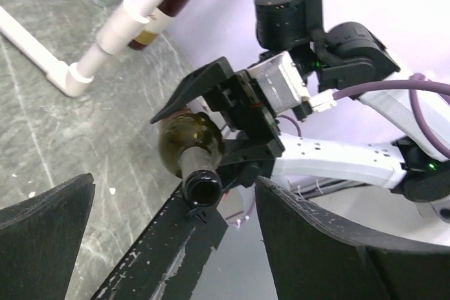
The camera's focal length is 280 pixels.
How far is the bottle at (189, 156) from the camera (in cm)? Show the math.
Physical size ≈ 6.8 cm
Opposite edges: (159, 155), (221, 158)
Apparent size = sqrt((221 - 159)^2 + (158 - 155)^2) = 62 px
Depth = focal length * physical size / apparent size = 280 * 6.8 / 62 = 30.7 cm
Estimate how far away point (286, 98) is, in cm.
24.1
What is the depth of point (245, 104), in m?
0.321
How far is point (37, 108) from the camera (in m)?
0.369
